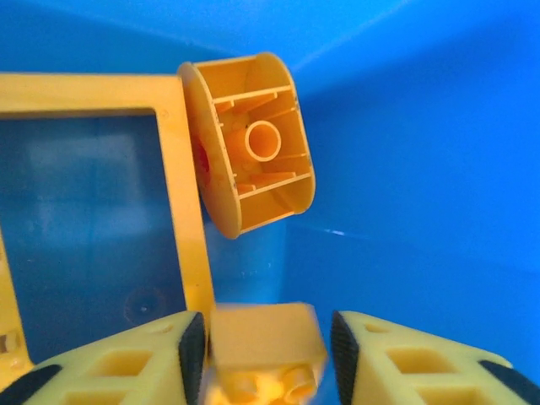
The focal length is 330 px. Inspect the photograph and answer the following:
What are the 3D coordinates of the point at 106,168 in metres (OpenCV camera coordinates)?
(-0.059, -0.013, 0.122)

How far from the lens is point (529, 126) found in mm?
74

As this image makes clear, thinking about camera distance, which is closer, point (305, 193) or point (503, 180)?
point (503, 180)

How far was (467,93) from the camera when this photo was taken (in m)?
0.09

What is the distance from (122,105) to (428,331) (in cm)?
11.1

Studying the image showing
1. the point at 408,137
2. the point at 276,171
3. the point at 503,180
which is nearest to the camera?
the point at 503,180

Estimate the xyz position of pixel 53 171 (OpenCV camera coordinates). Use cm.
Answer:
(-7.3, -1.1, 11.3)

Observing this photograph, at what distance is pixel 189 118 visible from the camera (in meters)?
0.11

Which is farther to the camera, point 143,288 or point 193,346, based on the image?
point 143,288

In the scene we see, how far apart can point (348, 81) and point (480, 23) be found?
46 mm

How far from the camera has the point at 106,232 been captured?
0.12m

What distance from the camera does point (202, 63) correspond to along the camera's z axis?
0.11 m

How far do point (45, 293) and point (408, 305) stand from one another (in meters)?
0.12

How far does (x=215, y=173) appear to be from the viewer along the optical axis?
11.0 cm

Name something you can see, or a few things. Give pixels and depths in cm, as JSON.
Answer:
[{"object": "curved yellow brick", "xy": [253, 169], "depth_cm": 12.3}, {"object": "small yellow brick", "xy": [266, 342], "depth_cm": 8.7}]

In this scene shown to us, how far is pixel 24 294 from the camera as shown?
0.11 meters

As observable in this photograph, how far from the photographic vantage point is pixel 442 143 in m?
0.09
